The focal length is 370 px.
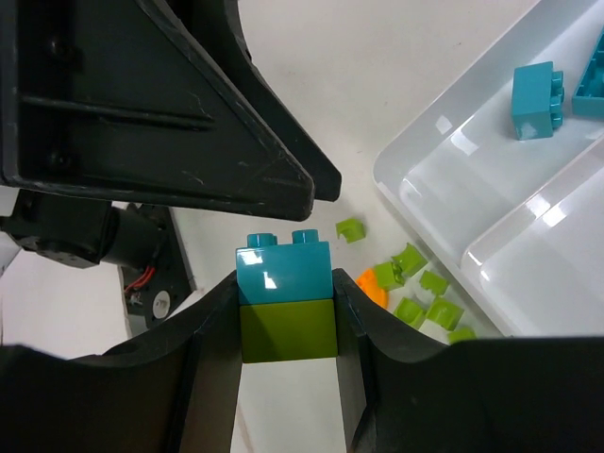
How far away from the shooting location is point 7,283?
761 millimetres

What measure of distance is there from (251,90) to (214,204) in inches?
2.48

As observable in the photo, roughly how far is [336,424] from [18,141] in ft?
0.809

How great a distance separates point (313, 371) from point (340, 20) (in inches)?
13.07

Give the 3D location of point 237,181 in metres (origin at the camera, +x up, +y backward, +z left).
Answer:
(0.014, -0.107, 0.019)

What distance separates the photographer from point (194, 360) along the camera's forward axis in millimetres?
74

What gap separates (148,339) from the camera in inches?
3.22

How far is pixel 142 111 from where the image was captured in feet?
0.347

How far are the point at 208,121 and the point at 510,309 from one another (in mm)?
196

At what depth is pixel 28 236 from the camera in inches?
12.48

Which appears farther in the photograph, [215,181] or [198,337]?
[215,181]

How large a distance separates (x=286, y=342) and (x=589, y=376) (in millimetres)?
100

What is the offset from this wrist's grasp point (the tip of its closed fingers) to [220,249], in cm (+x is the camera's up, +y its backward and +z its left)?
(-0.2, -23.6, 8.1)

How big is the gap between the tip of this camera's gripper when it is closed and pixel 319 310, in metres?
0.028

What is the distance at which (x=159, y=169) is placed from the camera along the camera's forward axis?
0.110 metres

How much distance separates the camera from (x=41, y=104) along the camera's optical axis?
10.1 cm

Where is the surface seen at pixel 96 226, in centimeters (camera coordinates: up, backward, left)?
(0.2, -35.1, 19.6)

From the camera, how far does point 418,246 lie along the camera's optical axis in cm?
25.9

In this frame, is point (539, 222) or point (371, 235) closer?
point (539, 222)

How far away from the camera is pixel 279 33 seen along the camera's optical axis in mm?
429

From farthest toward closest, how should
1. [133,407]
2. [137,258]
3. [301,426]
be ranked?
[137,258], [301,426], [133,407]

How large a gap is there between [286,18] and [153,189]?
0.398 m

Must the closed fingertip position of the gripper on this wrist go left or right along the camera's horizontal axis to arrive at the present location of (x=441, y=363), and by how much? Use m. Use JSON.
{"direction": "right", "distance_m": 0.020}

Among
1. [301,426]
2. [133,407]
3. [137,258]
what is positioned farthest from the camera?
[137,258]

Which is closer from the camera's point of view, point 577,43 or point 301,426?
point 577,43

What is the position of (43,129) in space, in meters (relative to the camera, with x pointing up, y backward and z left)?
(0.028, -0.105, 0.074)

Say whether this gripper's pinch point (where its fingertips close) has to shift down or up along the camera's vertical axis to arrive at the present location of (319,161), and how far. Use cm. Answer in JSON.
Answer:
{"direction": "up", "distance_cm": 4.9}
